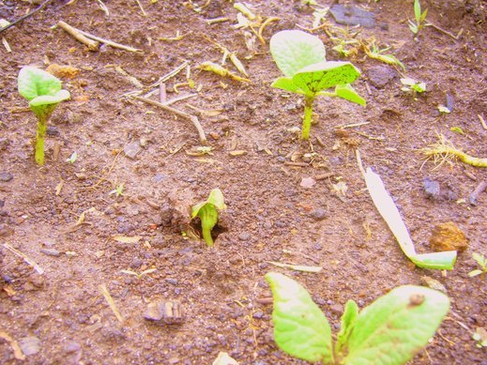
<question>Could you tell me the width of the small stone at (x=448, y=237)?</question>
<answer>Roughly 1.3 cm.</answer>
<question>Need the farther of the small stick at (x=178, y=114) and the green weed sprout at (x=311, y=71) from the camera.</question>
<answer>The small stick.</answer>
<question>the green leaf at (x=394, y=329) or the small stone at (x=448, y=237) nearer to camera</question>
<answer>The green leaf.</answer>
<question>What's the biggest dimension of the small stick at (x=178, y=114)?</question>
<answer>Roughly 4.6 cm.</answer>
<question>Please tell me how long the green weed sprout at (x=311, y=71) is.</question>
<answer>Roughly 5.6 cm.</answer>
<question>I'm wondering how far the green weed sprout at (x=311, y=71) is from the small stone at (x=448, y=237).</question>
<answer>Roughly 10.0 cm.</answer>
